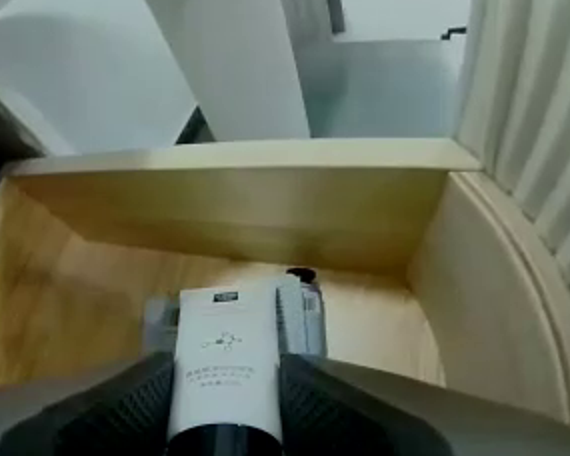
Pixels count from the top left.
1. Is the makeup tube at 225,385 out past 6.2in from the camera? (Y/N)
N
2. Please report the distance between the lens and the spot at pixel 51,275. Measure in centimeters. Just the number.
19.6
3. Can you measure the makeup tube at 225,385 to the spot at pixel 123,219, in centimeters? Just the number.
13.6
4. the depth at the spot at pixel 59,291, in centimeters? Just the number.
19.9
